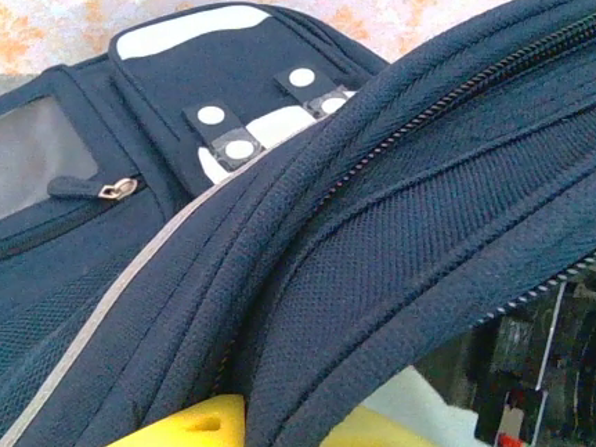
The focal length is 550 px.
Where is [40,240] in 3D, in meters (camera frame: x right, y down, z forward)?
(-0.130, 0.008, 0.267)

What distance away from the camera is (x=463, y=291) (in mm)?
65

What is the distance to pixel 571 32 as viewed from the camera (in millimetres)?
83

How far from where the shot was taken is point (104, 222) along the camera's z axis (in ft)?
0.918

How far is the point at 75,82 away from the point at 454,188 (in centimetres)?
30.7

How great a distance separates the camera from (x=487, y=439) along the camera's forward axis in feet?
0.616

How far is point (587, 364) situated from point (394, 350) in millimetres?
144

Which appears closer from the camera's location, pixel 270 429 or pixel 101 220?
pixel 270 429

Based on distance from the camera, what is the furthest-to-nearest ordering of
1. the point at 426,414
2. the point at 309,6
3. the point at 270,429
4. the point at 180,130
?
the point at 309,6 > the point at 180,130 > the point at 426,414 > the point at 270,429

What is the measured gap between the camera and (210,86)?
0.321 metres

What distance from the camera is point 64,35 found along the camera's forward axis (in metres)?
0.431

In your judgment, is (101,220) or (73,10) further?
(73,10)

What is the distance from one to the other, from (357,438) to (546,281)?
1.24 inches

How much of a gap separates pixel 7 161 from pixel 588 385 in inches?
11.46

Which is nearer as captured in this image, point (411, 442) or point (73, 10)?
point (411, 442)

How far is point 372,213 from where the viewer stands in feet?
0.256

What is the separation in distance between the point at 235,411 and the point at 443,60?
60 millimetres

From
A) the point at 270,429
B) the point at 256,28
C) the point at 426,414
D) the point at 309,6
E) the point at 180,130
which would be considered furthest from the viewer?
the point at 309,6

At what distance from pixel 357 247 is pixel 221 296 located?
0.072 feet

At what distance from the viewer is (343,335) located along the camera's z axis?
0.225 feet

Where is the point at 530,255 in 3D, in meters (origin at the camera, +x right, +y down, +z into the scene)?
(0.027, 0.004, 0.066)

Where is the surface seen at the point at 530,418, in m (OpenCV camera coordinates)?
(0.073, 0.062, 0.177)

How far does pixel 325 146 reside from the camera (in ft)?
0.258
